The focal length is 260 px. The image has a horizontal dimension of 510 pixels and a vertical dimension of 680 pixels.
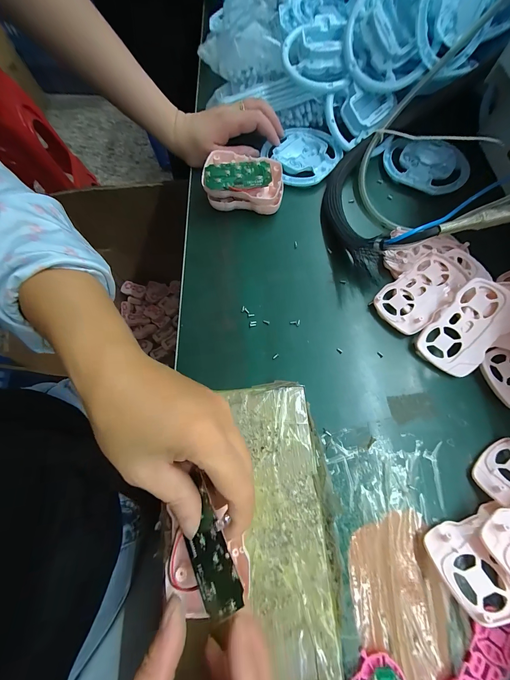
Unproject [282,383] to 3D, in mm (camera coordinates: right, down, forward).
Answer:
(24, 39, 231)

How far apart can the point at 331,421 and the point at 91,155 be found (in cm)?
173.9

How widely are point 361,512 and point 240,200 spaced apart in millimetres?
339

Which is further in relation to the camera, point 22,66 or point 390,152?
point 22,66

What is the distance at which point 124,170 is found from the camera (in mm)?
1330

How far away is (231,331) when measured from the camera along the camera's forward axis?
266mm

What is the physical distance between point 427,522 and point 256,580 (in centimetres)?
14.4

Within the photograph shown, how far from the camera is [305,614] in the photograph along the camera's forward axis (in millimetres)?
179

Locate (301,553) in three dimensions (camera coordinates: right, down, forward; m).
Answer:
(0.034, 0.154, 0.190)

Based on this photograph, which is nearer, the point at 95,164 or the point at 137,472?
the point at 137,472

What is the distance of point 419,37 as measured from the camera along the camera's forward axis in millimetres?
284

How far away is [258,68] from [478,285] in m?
0.469

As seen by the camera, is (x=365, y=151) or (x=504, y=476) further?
(x=365, y=151)

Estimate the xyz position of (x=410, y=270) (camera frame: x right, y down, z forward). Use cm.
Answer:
(16.3, -7.3, 27.6)

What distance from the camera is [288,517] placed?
197 mm

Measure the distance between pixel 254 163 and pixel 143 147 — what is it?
1.539 meters

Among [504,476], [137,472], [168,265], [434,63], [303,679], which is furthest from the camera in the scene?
[168,265]

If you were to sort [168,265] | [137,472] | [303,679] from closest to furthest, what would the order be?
[137,472]
[303,679]
[168,265]

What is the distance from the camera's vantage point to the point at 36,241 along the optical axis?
174 mm

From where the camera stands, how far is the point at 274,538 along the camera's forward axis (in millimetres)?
194

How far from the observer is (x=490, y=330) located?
9.46 inches

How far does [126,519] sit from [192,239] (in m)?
0.312

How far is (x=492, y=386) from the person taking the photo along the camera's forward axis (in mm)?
242
